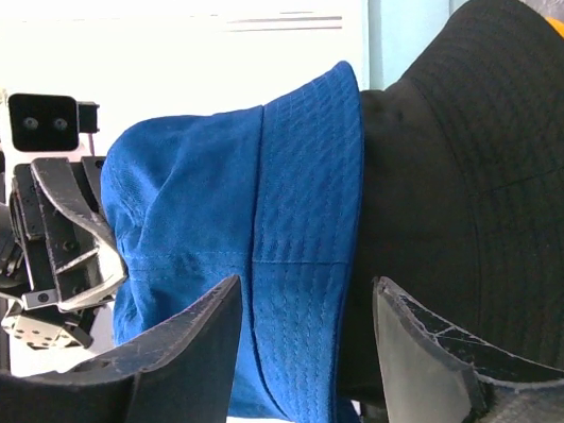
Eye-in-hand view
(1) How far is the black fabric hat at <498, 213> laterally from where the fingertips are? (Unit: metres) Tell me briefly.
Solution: From here, 0.077 metres to the right.
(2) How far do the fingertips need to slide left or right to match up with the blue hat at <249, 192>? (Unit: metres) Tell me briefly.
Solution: Approximately 0.023 metres to the left.
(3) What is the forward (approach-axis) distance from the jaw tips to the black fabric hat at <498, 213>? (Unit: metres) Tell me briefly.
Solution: Close to 0.032 metres.
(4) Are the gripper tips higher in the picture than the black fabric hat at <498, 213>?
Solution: No.
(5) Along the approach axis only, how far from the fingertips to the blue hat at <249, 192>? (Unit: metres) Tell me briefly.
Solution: Around 0.042 metres forward.
